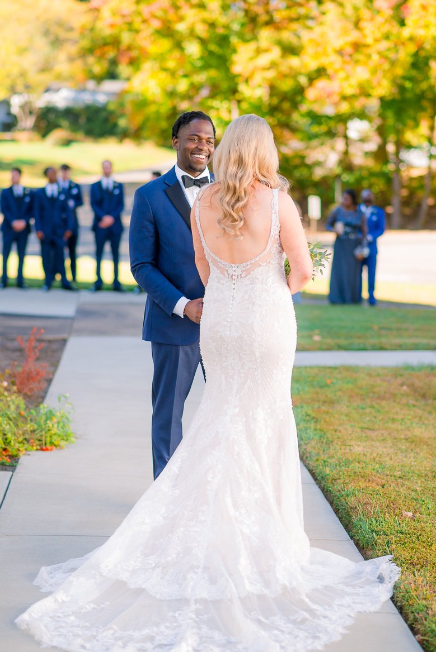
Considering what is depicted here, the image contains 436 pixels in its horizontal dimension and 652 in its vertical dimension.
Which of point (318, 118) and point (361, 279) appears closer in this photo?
point (361, 279)

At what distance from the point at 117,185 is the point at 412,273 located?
29.4 ft

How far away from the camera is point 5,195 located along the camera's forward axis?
16.5 metres

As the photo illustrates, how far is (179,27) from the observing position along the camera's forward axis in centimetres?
2669

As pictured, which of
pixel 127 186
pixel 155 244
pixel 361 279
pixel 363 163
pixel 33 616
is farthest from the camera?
pixel 127 186

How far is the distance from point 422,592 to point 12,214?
13991mm

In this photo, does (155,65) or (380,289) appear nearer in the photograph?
(380,289)

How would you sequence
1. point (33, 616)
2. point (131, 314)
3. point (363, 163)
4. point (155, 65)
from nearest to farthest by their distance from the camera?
1. point (33, 616)
2. point (131, 314)
3. point (155, 65)
4. point (363, 163)

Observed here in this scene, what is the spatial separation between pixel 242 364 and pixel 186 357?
803 mm

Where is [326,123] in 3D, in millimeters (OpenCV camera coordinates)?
(4302, -8071, 34288)

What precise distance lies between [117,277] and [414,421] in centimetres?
977

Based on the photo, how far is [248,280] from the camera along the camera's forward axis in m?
3.97

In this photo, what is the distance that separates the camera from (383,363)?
990 centimetres

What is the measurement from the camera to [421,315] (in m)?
14.5

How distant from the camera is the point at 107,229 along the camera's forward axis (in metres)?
16.7

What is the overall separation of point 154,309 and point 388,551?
1802 millimetres

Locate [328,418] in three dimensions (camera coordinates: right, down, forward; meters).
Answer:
(0.95, 0.79, 7.36)

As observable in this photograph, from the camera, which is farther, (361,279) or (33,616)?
(361,279)

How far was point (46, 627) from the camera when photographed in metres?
3.49

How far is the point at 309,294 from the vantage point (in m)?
18.3

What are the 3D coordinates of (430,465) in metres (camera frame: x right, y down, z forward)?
(1.50, 0.99, 6.08)

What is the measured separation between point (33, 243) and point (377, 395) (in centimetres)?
2113

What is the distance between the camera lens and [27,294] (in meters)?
15.5
